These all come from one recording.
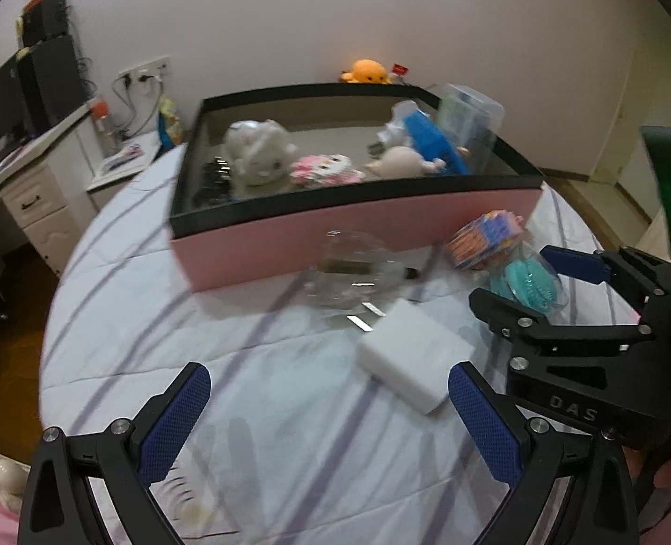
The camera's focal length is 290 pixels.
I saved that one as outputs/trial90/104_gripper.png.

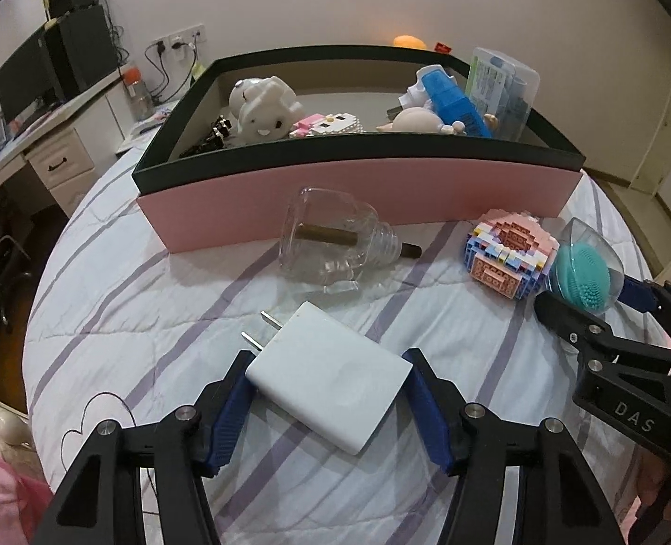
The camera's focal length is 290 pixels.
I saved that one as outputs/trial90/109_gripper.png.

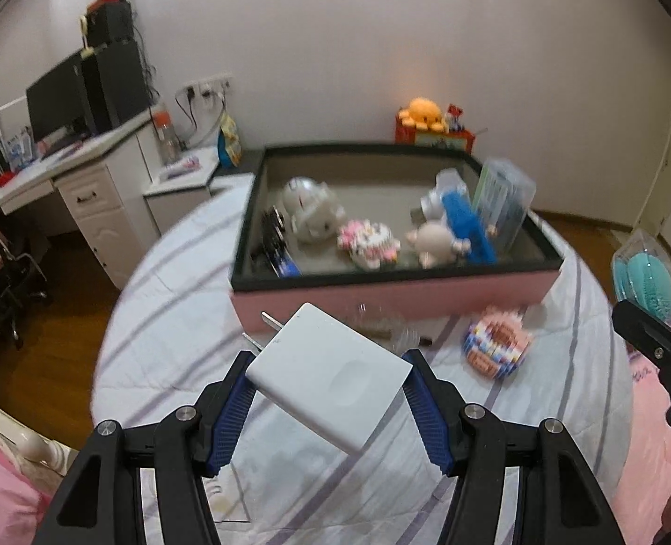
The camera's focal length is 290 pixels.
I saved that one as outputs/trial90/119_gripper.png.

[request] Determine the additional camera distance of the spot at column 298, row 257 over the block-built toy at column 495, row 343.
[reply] 8.0 cm.
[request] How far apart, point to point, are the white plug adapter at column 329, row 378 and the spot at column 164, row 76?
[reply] 145.6 cm.
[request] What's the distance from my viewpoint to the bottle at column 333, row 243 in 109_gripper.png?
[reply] 13.3 cm.
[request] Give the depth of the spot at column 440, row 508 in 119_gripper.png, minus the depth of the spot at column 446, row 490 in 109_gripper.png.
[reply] 3.8 cm.
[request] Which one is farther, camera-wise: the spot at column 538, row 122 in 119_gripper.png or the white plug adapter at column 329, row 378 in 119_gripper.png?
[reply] The spot at column 538, row 122 in 119_gripper.png.
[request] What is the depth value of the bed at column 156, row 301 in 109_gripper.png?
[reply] 13.0 cm.
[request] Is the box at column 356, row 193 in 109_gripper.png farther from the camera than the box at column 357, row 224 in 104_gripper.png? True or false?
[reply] False.
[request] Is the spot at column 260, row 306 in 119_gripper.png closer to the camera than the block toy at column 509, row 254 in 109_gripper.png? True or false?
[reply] False.
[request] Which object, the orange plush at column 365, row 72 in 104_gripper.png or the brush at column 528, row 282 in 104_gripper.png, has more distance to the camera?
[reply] The orange plush.
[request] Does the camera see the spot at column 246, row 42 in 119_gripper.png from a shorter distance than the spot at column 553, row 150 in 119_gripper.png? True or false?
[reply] True.
